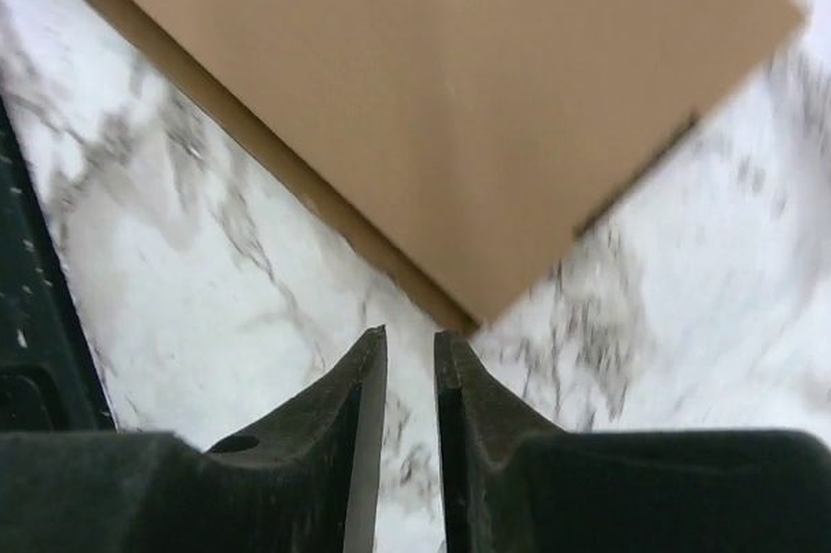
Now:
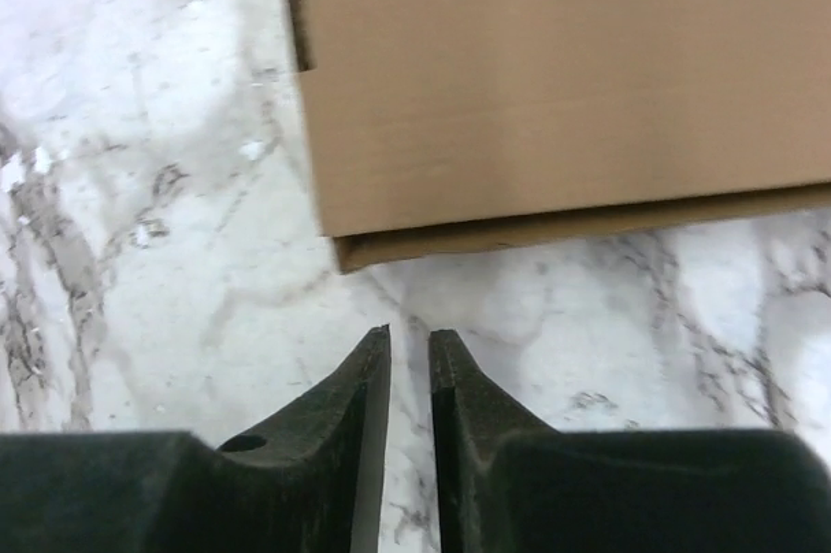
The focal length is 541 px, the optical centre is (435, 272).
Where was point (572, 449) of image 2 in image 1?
on the gripper
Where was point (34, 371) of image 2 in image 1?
[193, 153]
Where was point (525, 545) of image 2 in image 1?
on the gripper
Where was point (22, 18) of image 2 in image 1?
out of view
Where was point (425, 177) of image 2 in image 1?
out of view
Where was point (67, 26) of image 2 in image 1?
out of view
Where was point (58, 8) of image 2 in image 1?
out of view
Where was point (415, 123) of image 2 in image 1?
out of view
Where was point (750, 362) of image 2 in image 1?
out of view
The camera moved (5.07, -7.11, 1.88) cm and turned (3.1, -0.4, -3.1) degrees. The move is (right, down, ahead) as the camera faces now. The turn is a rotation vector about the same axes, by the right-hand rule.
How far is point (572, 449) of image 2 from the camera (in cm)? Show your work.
Same point in image 1: it moves with the camera, so can't triangulate
Depth by eye ~ 3.4 cm
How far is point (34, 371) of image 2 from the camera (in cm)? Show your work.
Same point in image 1: (193, 153)
Lens distortion: small
With the camera's turn undone = (193, 153) rotated by (-3.1, 0.4, 3.1) degrees = (206, 171)
Shift in y = 171 - 371 = -200 px
Pixels from centre = 171 - 272 = -101 px
Depth = (focal length * move down - pixels from centre * move ahead) / shift = (541 * (-7.11) - (-101) * 1.88) / (-200) = (-3846.51 - (-189.88)) / (-200) = -3656.63 / (-200) = 18.3 cm
